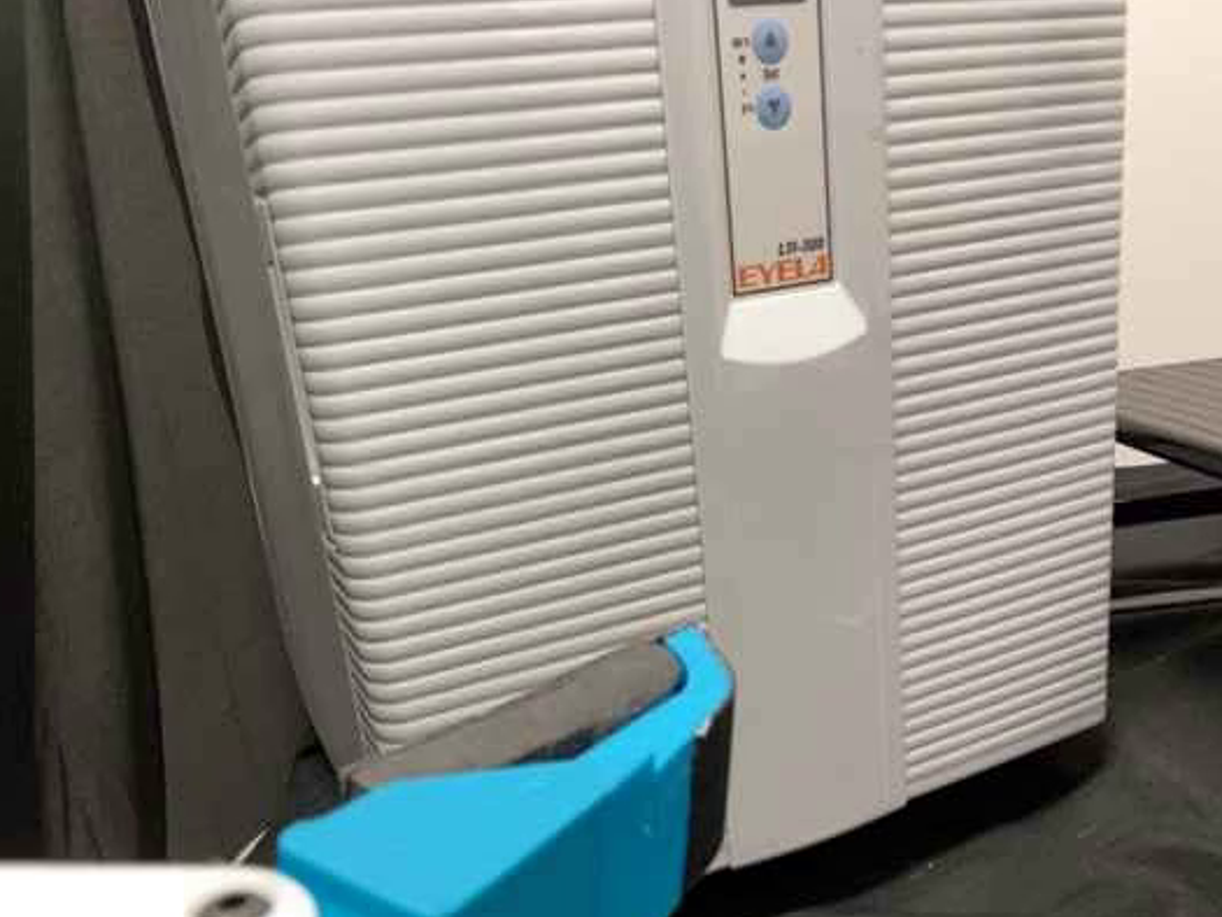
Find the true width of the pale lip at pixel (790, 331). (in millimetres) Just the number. 21
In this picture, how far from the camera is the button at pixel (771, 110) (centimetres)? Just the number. 32.0
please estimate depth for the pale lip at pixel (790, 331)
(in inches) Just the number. 13.2
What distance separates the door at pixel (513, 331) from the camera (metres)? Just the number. 0.305
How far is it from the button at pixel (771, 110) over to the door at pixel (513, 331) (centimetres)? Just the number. 10.6
